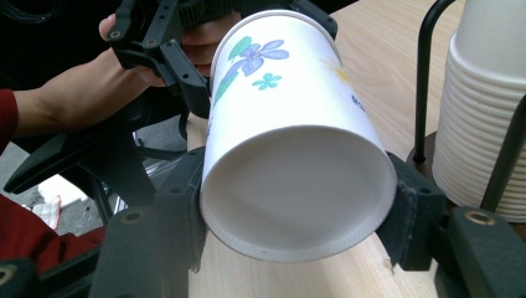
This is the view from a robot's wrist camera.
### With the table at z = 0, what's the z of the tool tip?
The tips are 0.118 metres up.

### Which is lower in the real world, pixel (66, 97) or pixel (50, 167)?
Pixel (50, 167) is lower.

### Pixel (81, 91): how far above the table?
It's 0.100 metres up.

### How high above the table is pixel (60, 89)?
Its height is 0.109 metres.

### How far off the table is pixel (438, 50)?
It's 0.000 metres up.

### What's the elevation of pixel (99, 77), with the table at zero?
Its height is 0.108 metres.

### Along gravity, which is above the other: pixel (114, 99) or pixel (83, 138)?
It's pixel (114, 99).

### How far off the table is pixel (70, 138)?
It's 0.040 metres up.

